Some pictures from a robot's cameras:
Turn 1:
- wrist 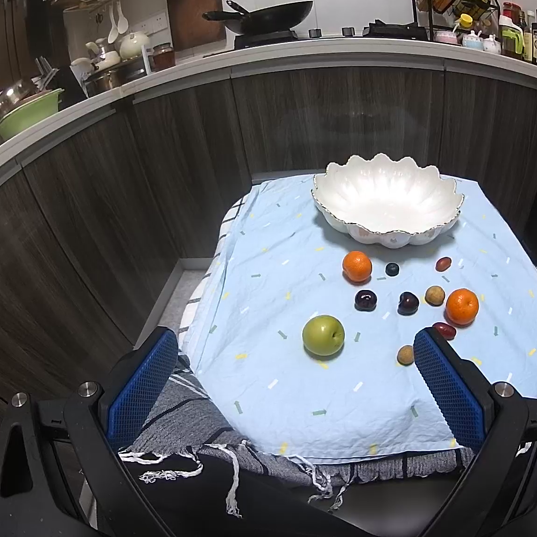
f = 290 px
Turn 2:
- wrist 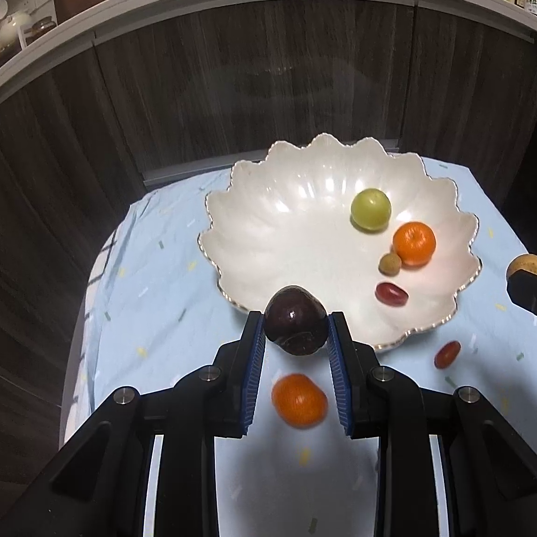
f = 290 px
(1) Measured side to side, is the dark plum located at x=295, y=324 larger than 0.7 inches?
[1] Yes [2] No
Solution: 1
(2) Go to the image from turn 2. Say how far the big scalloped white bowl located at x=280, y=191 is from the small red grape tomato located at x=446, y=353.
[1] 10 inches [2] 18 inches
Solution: 1
